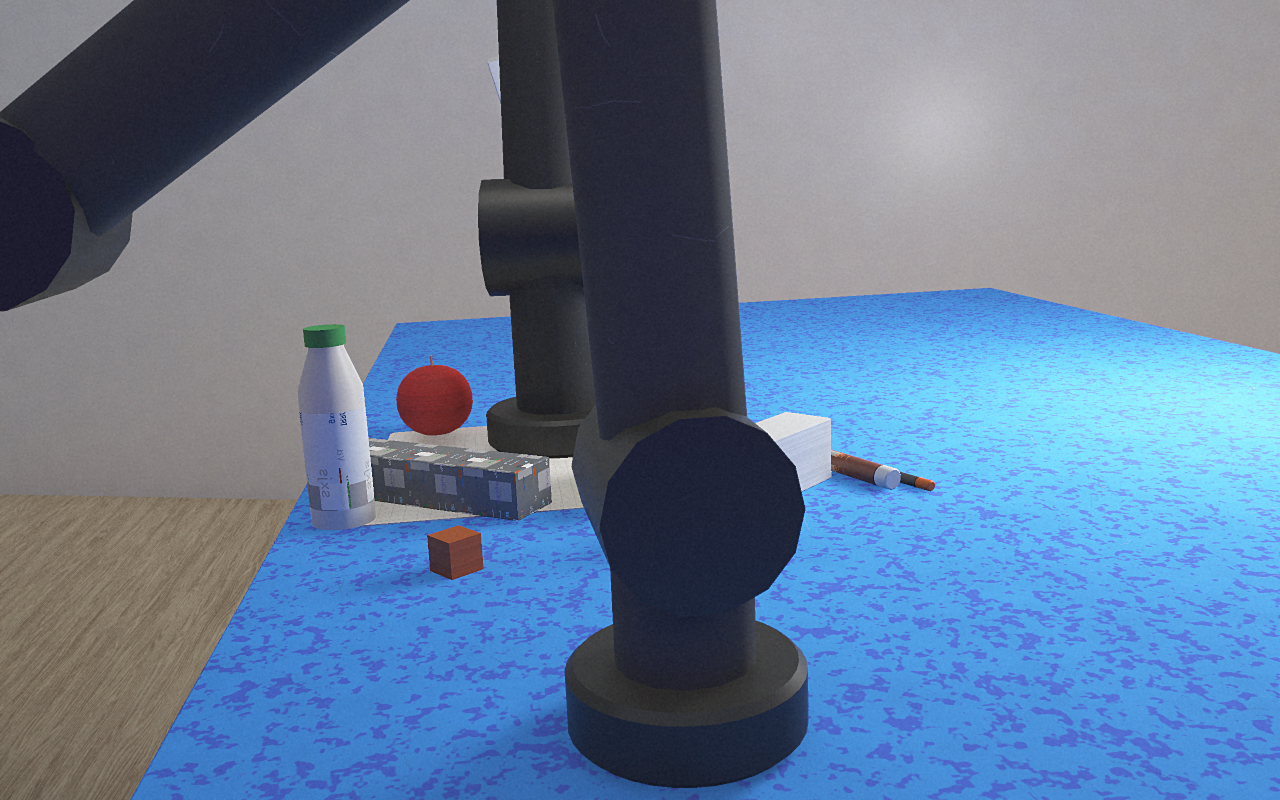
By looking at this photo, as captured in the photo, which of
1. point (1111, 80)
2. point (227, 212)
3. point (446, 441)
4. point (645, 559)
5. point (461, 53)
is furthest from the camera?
point (227, 212)

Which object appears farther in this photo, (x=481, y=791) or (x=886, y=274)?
(x=886, y=274)

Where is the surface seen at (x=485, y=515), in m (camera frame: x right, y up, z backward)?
(-0.118, -0.088, -0.819)

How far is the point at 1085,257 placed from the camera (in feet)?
10.338

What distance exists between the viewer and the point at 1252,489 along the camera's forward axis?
81.2cm

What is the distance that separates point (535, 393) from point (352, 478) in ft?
0.775

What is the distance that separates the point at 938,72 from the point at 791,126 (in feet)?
1.462

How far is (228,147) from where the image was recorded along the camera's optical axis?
11.685 ft

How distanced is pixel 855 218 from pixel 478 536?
2.725 m

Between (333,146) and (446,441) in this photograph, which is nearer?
(446,441)

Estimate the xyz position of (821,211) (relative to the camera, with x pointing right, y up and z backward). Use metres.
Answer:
(0.553, 0.574, -3.259)

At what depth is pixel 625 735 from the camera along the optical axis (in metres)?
0.453

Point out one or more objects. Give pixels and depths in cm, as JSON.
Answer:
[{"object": "block", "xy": [455, 552], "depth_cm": 69.7}, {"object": "bottle", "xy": [334, 433], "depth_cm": 78.8}]

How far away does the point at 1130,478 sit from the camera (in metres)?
0.851

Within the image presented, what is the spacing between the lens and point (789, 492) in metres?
0.441

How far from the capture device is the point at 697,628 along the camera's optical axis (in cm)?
46.1

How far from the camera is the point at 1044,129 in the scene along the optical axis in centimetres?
309.5

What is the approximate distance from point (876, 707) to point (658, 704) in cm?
12.3
